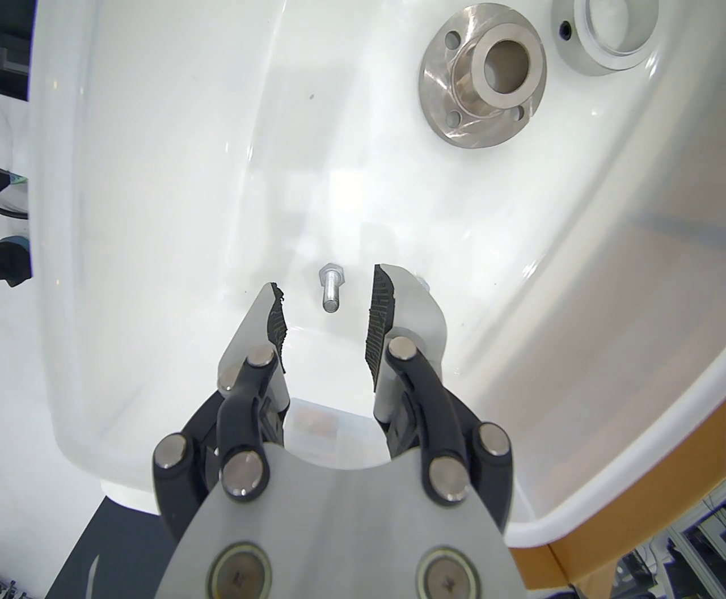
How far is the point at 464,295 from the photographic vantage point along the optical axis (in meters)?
0.167

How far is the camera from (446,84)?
10.8 cm

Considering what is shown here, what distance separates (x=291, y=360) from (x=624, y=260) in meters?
0.198

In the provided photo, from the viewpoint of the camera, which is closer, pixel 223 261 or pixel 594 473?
pixel 594 473

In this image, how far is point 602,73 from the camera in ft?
0.368

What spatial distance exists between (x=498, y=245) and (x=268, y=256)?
13.2 cm

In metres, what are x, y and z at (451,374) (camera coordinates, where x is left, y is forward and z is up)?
(-0.074, 0.193, -0.059)

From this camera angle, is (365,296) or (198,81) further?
(365,296)

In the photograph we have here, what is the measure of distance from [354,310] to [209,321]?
8.9 centimetres

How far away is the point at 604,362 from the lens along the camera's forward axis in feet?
0.378

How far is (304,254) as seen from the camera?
154 mm

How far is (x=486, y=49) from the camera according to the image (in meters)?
0.097

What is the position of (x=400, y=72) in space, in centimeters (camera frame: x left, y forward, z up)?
(-2.4, 11.7, 9.8)

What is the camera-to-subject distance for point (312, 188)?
139 mm

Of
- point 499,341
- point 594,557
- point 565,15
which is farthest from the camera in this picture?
point 594,557

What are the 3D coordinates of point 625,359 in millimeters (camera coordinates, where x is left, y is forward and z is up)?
(-119, 107, -29)

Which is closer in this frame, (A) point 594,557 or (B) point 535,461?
(B) point 535,461

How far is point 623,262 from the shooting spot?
4.90 inches

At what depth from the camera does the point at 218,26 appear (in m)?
0.107

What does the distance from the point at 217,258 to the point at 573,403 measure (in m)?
0.198

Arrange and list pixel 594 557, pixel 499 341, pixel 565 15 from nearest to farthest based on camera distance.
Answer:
1. pixel 565 15
2. pixel 499 341
3. pixel 594 557

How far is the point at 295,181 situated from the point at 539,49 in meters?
0.117

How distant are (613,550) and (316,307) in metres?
0.383
